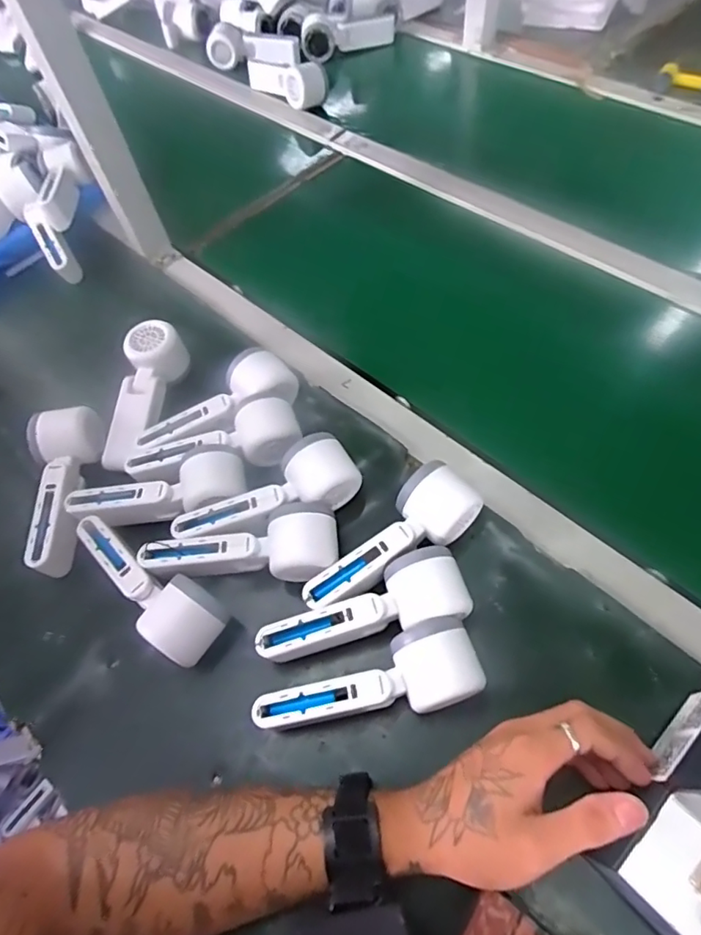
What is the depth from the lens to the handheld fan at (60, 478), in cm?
52.1
